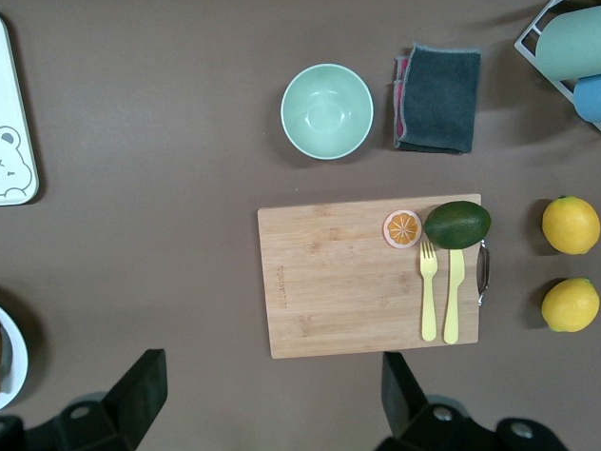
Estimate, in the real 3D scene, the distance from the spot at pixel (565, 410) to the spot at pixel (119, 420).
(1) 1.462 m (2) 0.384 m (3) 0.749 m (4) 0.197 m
3
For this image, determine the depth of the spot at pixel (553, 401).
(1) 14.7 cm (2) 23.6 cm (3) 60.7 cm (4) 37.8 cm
3
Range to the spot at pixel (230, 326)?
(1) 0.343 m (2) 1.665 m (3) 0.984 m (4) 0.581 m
4
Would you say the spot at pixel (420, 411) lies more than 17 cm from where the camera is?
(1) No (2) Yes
1
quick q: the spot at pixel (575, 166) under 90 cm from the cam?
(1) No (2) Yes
2
